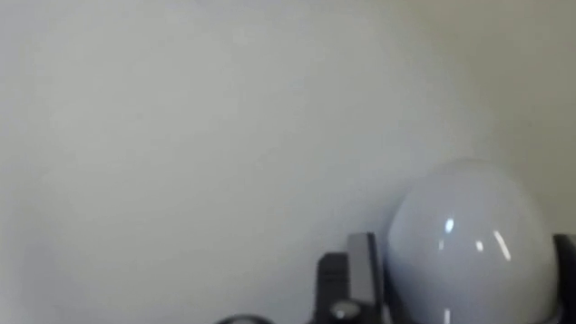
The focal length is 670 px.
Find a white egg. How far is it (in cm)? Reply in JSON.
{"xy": [470, 257], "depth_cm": 14.2}
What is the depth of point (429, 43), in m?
0.158
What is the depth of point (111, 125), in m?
0.160
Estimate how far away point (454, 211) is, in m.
0.147
